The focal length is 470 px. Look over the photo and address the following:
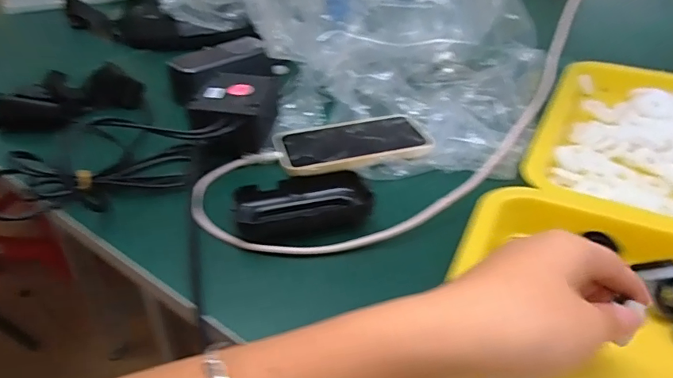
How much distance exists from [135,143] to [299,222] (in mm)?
209

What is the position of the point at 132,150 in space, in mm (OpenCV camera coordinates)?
(-203, -39, 461)

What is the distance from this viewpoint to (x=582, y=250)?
0.217 meters

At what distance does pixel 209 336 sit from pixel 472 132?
0.309 meters

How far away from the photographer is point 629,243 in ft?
1.081

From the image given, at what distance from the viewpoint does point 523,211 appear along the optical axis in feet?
1.147

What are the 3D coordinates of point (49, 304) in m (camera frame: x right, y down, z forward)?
(-0.723, 0.292, 1.161)

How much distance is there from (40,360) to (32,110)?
903 millimetres

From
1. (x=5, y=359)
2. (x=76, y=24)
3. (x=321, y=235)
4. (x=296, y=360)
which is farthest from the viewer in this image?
(x=5, y=359)

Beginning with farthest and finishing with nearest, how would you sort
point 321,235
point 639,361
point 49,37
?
point 49,37 → point 321,235 → point 639,361

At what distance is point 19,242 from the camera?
43.40 inches

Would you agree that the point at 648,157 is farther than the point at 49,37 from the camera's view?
No

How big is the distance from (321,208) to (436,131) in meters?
0.163

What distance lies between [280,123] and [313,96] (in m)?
0.060

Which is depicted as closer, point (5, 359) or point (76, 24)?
point (76, 24)

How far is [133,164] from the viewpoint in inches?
17.24

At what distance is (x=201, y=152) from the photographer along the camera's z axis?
1.409 feet

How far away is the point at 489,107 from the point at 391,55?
144 millimetres

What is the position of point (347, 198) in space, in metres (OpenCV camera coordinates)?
(0.009, 0.008, 0.401)

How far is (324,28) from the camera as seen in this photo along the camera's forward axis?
0.555 metres

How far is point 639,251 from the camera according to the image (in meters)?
0.326

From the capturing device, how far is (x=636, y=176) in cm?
42.2

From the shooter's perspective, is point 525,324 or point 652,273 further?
point 652,273
